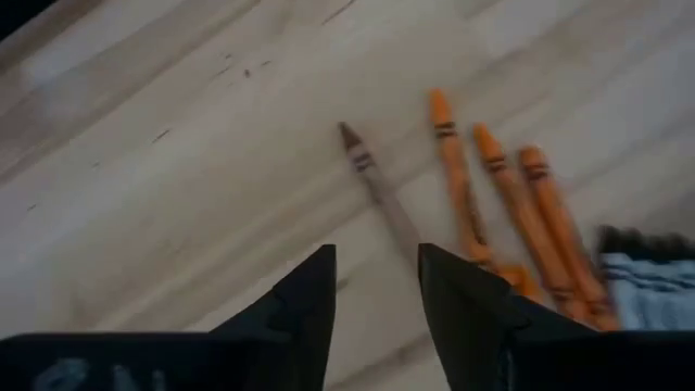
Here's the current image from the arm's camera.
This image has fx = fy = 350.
> Point (35, 219): how much farther than point (561, 313)? Answer in a sentence.
I'd say 0.9 inches.
> Say which is more distant from the camera: point (72, 36) or point (647, 185). Answer in a sentence.
The more distant is point (72, 36).
> What's the distance from my viewpoint to point (243, 235)? Answer in a sentence.
Point (243, 235) sits about 6.5 inches away.
> Camera distance of point (254, 254)? Tell me briefly.
6.4 inches, roughly.
